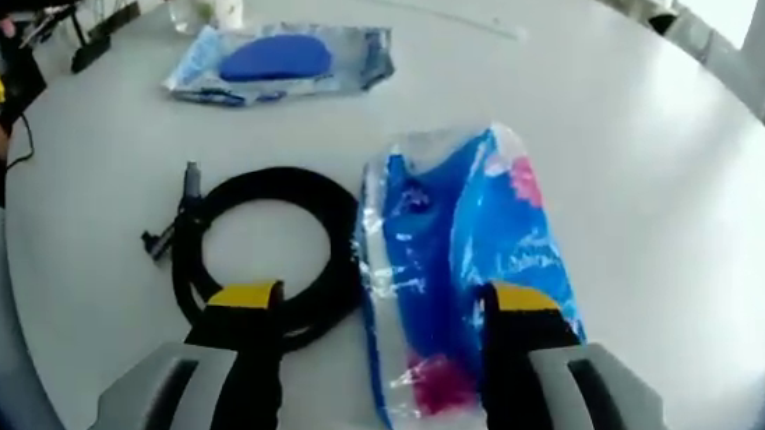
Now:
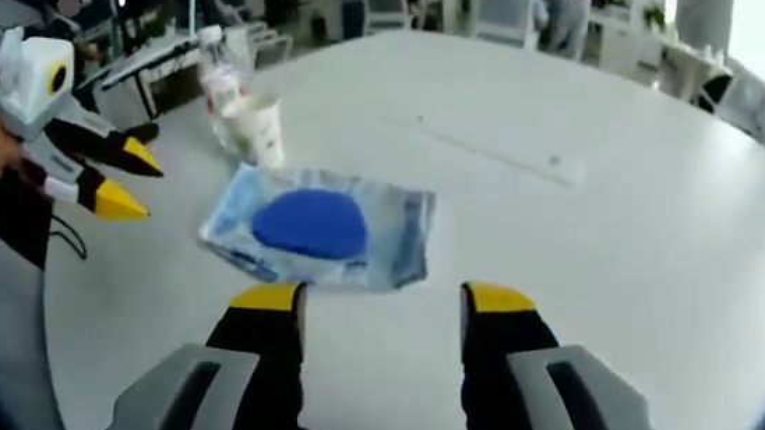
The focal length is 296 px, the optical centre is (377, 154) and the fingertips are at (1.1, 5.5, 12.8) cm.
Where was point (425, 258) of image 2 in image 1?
[390, 61]
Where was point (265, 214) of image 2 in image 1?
[231, 59]
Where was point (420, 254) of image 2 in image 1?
[385, 59]
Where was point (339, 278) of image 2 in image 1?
[310, 87]
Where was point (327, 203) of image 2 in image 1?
[290, 42]
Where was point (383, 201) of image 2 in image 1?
[343, 36]
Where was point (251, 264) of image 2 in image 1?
[221, 96]
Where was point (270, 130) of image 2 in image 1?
out of view
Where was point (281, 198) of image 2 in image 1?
[245, 47]
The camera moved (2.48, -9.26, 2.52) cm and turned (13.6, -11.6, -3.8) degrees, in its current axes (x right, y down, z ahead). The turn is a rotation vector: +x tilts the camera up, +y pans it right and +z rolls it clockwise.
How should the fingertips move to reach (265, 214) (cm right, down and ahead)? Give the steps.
Match in image 1: (231, 59)
Lens distortion: too large to triangulate
Depth by eye ≈ 26.3 cm
Right of the camera ≈ -10.6 cm
Down from the camera ≈ 5.7 cm
Offset = (right, down, depth) - fingertips = (-10.6, 5.7, 26.3) - (1.1, 5.5, 12.8) = (-11.7, 0.2, 13.5) cm
Between the fingers? no
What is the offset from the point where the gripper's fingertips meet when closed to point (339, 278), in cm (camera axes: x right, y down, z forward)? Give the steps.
Match in image 1: (310, 87)
Lens distortion: too large to triangulate
Depth by eye ≈ 20.8 cm
Right of the camera ≈ -2.9 cm
Down from the camera ≈ 9.4 cm
Offset = (right, down, depth) - fingertips = (-2.9, 9.4, 20.8) - (1.1, 5.5, 12.8) = (-4.0, 3.9, 8.0) cm
Between the fingers? no
